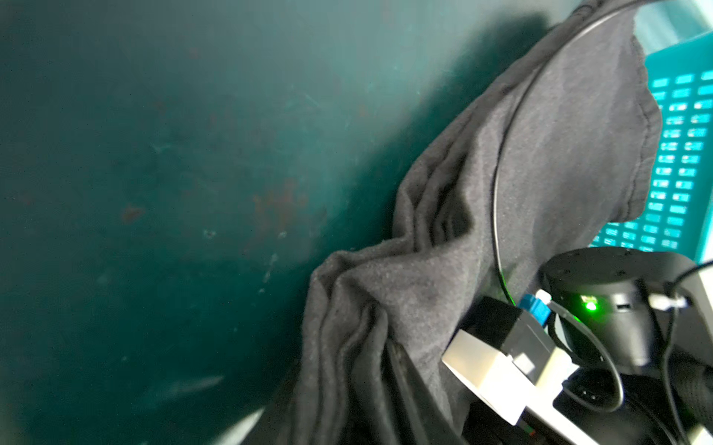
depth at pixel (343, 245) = 9.7 cm
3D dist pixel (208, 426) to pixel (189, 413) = 0.8 cm
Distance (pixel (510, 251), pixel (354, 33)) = 13.8 cm
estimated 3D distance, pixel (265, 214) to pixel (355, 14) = 6.7 cm
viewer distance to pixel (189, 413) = 7.2 cm
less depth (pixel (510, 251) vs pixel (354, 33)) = pixel (354, 33)
